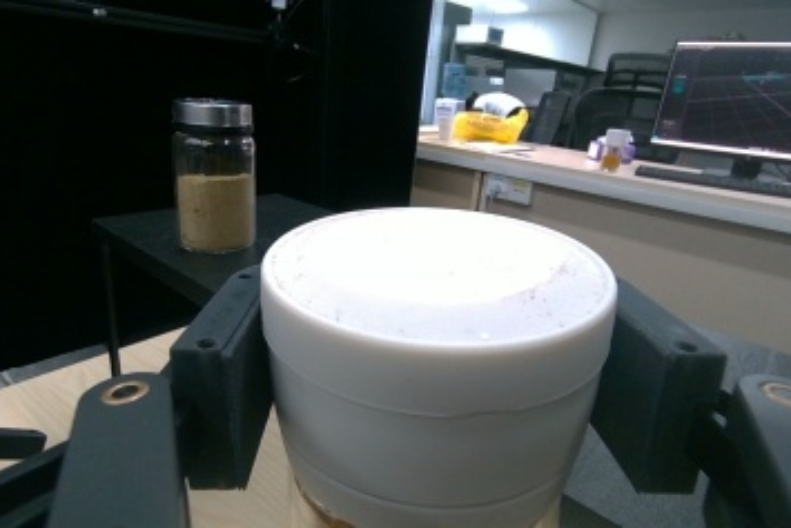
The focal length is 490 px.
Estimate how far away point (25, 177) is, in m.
1.086
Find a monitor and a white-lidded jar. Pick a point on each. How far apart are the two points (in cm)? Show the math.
Monitor: at (756, 99), depth ≈ 145.9 cm
White-lidded jar: at (440, 308), depth ≈ 6.6 cm
Difference in the image plane ≈ 124.9 cm
Depth difference = 145.9 − 6.6 = 139.3 cm
Distance = √(difference in the image plane² + depth difference²) = √(124.9² + 139.3²) = 187.1 cm
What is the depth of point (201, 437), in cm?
7.1
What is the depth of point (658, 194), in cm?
131.2
